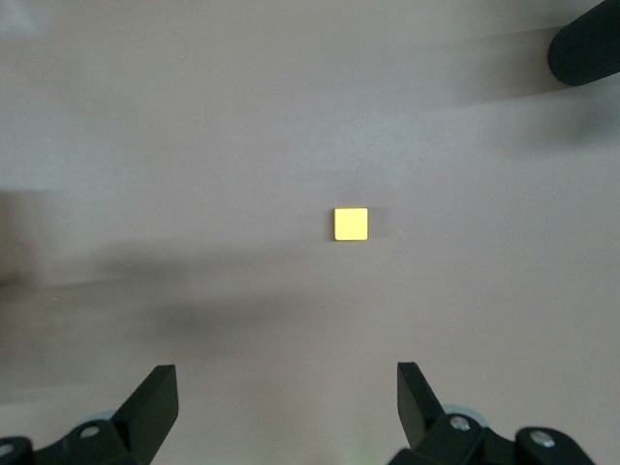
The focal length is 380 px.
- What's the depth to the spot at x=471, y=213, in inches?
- Somewhere near 24.9 in.
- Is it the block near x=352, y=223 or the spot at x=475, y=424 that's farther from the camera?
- Looks like the block near x=352, y=223.
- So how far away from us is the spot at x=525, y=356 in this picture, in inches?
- The spot at x=525, y=356 sits about 25.9 in away.
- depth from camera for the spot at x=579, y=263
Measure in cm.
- Somewhere near 63.9 cm.
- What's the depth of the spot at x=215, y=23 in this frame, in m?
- Around 0.602 m.
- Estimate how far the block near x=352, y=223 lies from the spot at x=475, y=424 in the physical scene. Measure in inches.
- My estimate is 20.0 in.
